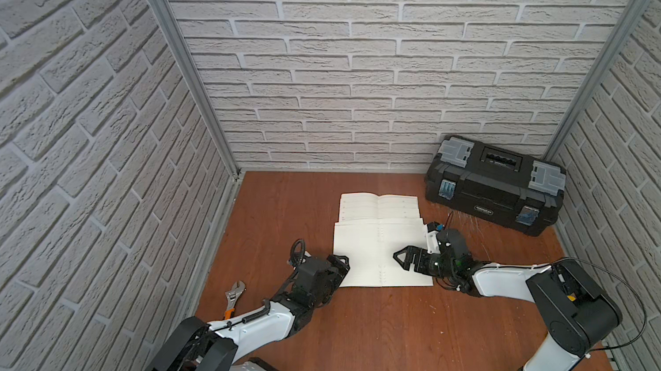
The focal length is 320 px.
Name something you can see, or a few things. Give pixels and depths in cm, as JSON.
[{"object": "black grey toolbox", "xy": [516, 192], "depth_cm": 94.9}]
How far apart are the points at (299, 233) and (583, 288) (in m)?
0.790
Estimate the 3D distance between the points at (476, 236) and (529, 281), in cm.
54.2
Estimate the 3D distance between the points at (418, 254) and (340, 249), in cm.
28.1
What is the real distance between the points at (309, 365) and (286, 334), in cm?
24.4
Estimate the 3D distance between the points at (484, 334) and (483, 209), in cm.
38.7
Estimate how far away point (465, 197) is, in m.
1.012
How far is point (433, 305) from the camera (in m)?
0.905
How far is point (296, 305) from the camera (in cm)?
67.0
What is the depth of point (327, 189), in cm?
118.7
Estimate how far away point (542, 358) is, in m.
0.594
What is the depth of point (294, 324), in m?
0.638
